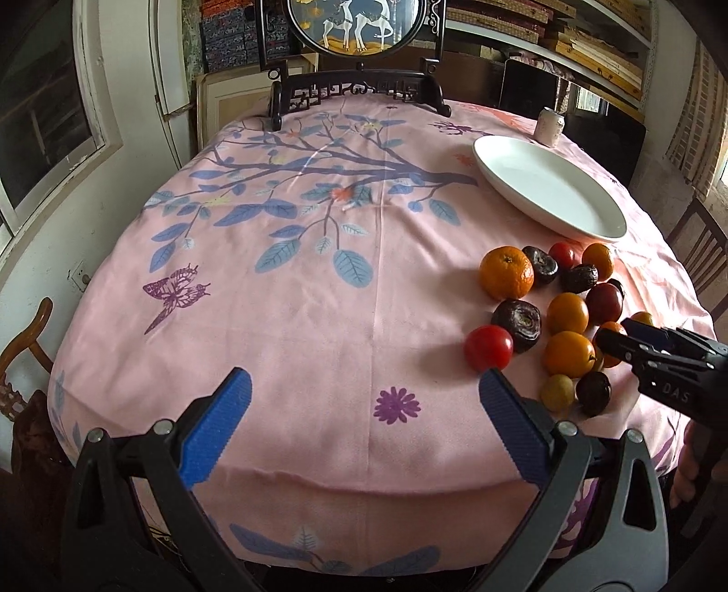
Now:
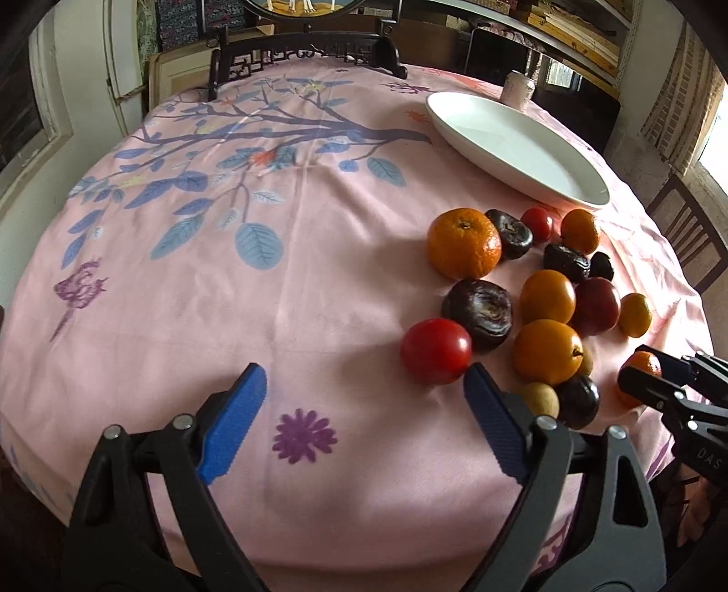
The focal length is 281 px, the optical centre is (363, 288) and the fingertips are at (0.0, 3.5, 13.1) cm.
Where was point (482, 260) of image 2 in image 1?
[520, 286]
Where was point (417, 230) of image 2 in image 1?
[470, 261]
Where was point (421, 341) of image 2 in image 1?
[478, 341]
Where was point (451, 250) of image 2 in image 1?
[497, 278]
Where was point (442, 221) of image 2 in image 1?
[492, 256]
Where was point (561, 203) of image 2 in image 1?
[583, 238]
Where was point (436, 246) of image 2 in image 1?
[487, 275]
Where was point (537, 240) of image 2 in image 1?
[561, 270]
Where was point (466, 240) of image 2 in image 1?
[509, 271]
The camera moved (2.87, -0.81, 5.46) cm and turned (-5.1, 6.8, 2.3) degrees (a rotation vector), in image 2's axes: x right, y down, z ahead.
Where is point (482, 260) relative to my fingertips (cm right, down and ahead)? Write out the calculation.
Same point in image 1: (520, 286)
Lens distortion: too large to triangulate
Depth ≈ 14.2 cm
Right of the camera ≈ 6.4 cm
Down from the camera ≈ -1.5 cm
From the fingertips = (right, down, depth) - fingertips = (6.4, -1.5, 14.2) - (0.0, 3.5, 13.1) = (6.4, -5.0, 1.1) cm
Is that point where the fingertips would close? no
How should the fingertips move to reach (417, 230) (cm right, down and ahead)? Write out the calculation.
Same point in image 1: (470, 261)
Lens distortion: too large to triangulate
Depth ≈ 18.4 cm
Right of the camera ≈ 3.6 cm
Down from the camera ≈ -4.0 cm
From the fingertips = (right, down, depth) - fingertips = (3.6, -4.0, 18.4) - (0.0, 3.5, 13.1) = (3.6, -7.5, 5.3) cm
Is that point where the fingertips would close? no
